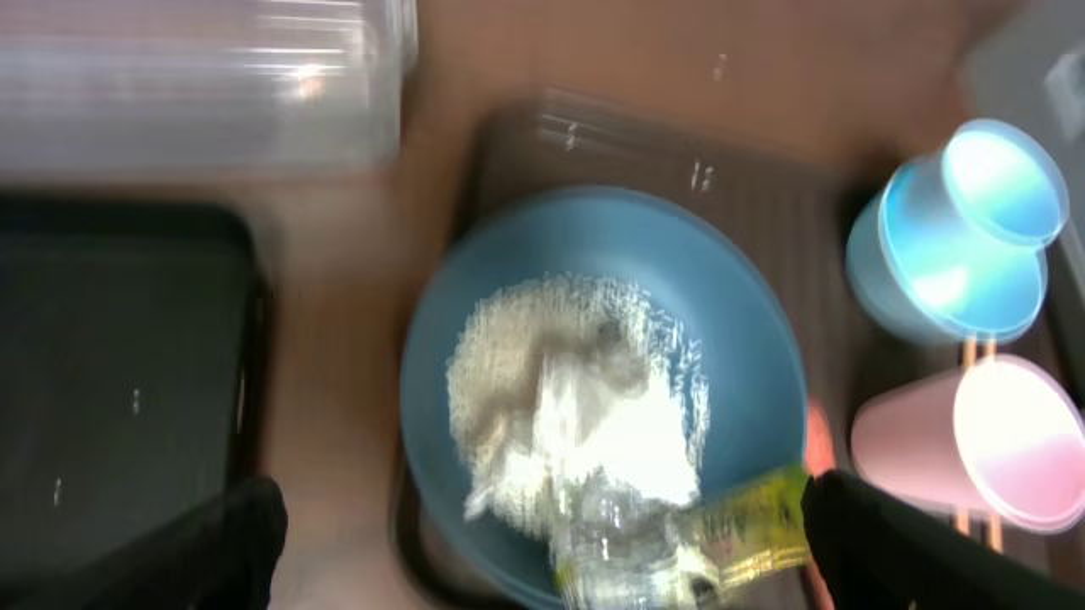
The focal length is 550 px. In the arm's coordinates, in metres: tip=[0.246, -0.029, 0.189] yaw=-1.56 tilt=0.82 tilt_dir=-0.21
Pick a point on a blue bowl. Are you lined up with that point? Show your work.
Blue bowl: pixel (594, 229)
Where the gripper would land if it went straight down: (459, 499)
Gap right in the picture ≈ 0.073 m
Gap up in the picture ≈ 0.153 m
Picture right, in the arm's axes = (cos(yaw), sin(yaw)) = (cos(-1.56), sin(-1.56)) = (0.011, -1.000)
Picture up, in the arm's axes = (-sin(yaw), cos(yaw)) = (1.000, 0.011)
Move = gap right × picture right + gap up × picture up = 0.073 × (0.011, -1.000) + 0.153 × (1.000, 0.011) = (0.154, -0.071) m
New position = tip + move = (0.246, -0.029) + (0.154, -0.071) = (0.400, -0.100) m
Length of the move = √(0.154² + (-0.071)²) = 0.170 m
Lined up (within 0.02 m)? 0.170 ≥ 0.02, so no
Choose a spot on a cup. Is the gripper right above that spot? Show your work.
Cup: pixel (970, 438)
Where the gripper would land if it went straight down: (459, 499)
Gap right in the picture ≈ 0.236 m
Gap up in the picture ≈ 0.028 m
Picture right, in the arm's axes = (cos(yaw), sin(yaw)) = (cos(-1.56), sin(-1.56)) = (0.011, -1.000)
Picture up, in the arm's axes = (-sin(yaw), cos(yaw)) = (1.000, 0.011)
Move = gap right × picture right + gap up × picture up = 0.236 × (0.011, -1.000) + 0.028 × (1.000, 0.011) = (0.031, -0.236) m
New position = tip + move = (0.246, -0.029) + (0.031, -0.236) = (0.277, -0.265) m
Length of the move = √(0.031² + (-0.236)²) = 0.238 m
Lined up (within 0.02 m)? 0.238 ≥ 0.02, so no
